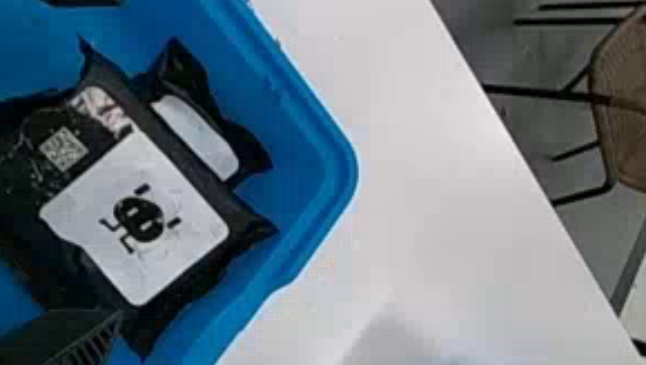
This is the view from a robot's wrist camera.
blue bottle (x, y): no blue bottle in this image
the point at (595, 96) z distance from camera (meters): 1.16
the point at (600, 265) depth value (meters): 2.13
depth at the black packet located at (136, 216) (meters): 0.21
